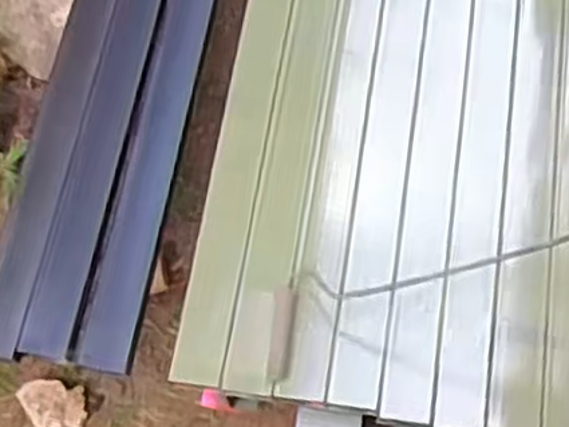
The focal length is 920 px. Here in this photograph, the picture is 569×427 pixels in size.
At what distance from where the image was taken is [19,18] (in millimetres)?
1417

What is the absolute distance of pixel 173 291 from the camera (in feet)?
4.478

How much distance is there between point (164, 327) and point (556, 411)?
590 mm

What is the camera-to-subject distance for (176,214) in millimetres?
1395

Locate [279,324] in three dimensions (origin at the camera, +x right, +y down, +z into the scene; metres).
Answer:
(-0.006, 0.126, 1.045)

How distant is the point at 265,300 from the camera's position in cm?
104.6

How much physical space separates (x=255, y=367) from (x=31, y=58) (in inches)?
25.98

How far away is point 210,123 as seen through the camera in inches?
58.09

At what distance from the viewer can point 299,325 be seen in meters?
1.052

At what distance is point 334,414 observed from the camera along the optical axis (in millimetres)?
1027

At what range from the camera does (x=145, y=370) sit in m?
1.325

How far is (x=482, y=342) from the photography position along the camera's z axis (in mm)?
1201

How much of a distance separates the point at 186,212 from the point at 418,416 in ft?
1.555

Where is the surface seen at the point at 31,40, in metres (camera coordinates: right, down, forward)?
(-0.379, -0.259, 1.406)

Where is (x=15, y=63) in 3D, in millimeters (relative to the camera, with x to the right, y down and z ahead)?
(-414, -231, 1444)
